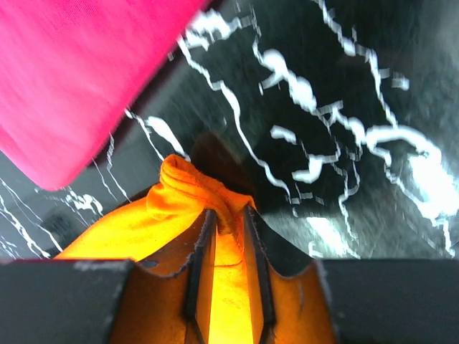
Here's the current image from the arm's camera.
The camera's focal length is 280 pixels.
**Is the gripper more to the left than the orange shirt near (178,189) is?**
No.

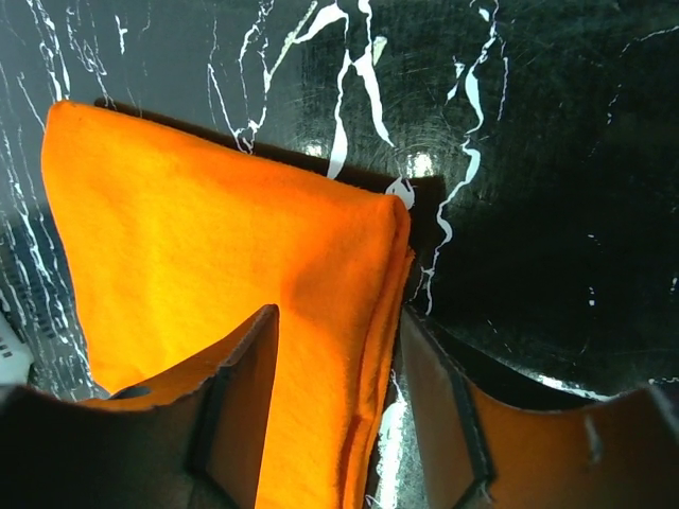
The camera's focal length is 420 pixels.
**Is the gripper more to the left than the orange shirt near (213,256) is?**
No.

